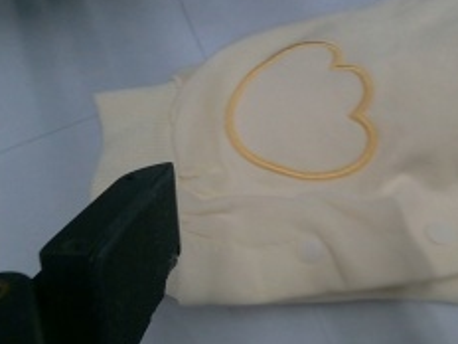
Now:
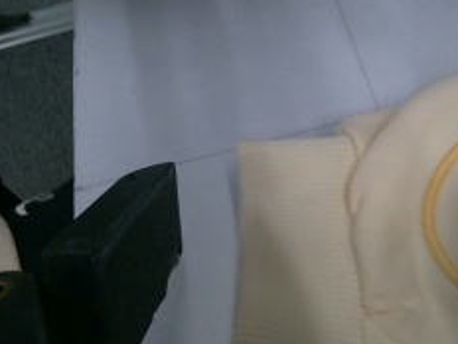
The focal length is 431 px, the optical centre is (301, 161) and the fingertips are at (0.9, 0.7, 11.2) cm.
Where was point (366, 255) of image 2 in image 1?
[179, 145]
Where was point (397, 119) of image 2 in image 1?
[205, 64]
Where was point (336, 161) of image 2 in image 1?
[165, 95]
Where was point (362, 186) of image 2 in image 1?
[179, 105]
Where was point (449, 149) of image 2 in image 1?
[243, 78]
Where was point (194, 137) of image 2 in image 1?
[76, 106]
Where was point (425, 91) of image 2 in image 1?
[228, 46]
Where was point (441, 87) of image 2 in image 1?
[238, 40]
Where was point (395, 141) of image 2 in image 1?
[202, 76]
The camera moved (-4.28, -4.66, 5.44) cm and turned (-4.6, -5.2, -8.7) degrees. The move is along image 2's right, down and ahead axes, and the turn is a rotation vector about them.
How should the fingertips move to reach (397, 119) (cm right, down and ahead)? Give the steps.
Match in image 1: (205, 64)
Lens distortion: small
With the camera's turn undone = (205, 64) rotated by (4.6, 5.2, 8.7) degrees = (262, 18)
Disparity in x = 262 - 397 = -135 px
Pixels from centre = 262 - 301 = -39 px
Depth = (focal length × move right - pixels from centre × move ahead) / disparity = (431 × (-4.28) - (-39) × 5.44) / (-135) = (-1844.68 - (-212.16)) / (-135) = -1632.52 / (-135) = 12.1 cm
Right of the camera = (x - centre x) × depth / focal length = (397 - 301) × 12.1 / 431 = 2.7 cm
Down from the camera = (y - centre y) × depth / focal length = (119 - 161) × 12.1 / 431 = -1.2 cm
Offset = (right, down, depth) - fingertips = (2.7, -1.2, 12.1) - (0.9, 0.7, 11.2) = (1.8, -1.9, 0.9) cm
Between the fingers? maybe
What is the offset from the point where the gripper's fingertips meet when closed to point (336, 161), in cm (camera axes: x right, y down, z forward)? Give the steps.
Match in image 1: (165, 95)
Lens distortion: small
With the camera's turn undone = (165, 95) rotated by (4.6, 5.2, 8.7) degrees = (219, 44)
Disparity in x = 219 - 336 = -117 px
Pixels from centre = 219 - 301 = -82 px
Depth = (focal length × move right - pixels from centre × move ahead) / disparity = (431 × (-4.28) - (-82) × 5.44) / (-117) = (-1844.68 - (-446.08)) / (-117) = -1398.6 / (-117) = 12.0 cm
Right of the camera = (x - centre x) × depth / focal length = (336 - 301) × 12.0 / 431 = 1.0 cm
Down from the camera = (y - centre y) × depth / focal length = (161 - 161) × 12.0 / 431 = 0.0 cm
Offset = (right, down, depth) - fingertips = (1.0, 0.0, 12.0) - (0.9, 0.7, 11.2) = (0.1, -0.7, 0.8) cm
Between the fingers? maybe
